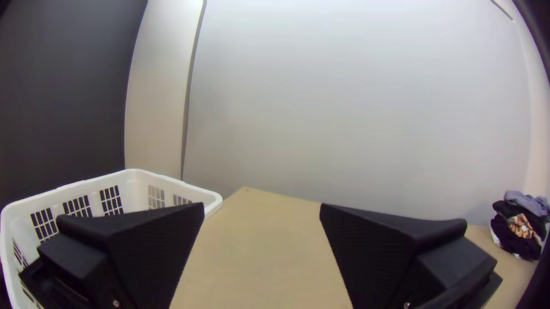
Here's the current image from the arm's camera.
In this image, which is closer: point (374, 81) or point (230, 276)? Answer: point (230, 276)
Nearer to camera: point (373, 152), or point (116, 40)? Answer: point (373, 152)
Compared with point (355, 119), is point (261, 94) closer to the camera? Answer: No
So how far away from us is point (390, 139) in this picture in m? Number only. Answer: 0.564
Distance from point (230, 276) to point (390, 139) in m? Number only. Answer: 0.622
